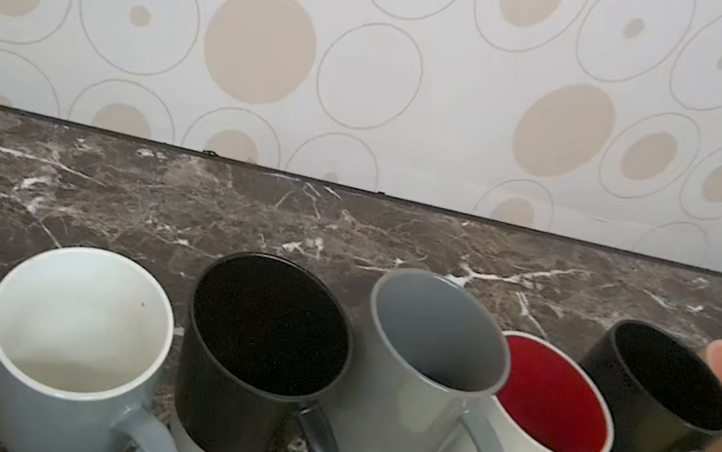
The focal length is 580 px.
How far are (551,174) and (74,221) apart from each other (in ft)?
1.681

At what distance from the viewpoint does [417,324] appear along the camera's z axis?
1.191 feet

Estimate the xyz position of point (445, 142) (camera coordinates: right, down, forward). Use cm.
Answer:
(8.4, -8.3, 64.2)

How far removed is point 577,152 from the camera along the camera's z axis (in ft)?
2.234

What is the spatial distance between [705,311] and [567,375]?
0.381m

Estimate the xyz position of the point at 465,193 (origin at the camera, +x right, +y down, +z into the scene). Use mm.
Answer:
(111, -34, 688)

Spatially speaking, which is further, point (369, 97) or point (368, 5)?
point (369, 97)

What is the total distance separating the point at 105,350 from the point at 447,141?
44.1cm

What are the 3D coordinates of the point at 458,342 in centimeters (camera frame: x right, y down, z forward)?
(5.4, 6.4, 35.7)

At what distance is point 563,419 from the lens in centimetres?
40.5

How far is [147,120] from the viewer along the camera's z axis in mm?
550

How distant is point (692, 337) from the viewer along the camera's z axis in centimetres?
65.1

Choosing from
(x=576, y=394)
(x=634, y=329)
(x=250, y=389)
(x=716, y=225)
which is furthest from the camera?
(x=716, y=225)

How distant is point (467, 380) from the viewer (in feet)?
1.129

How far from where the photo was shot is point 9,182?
0.417 m

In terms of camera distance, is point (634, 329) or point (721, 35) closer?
point (634, 329)

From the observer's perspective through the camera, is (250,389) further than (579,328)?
No

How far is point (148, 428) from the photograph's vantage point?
23.9 cm

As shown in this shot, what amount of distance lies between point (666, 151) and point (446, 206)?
0.241 m

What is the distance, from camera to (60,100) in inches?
20.37

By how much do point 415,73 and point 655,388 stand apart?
12.57 inches

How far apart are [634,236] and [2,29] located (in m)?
0.734

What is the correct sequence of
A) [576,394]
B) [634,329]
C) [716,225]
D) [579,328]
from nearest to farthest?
[576,394], [634,329], [579,328], [716,225]
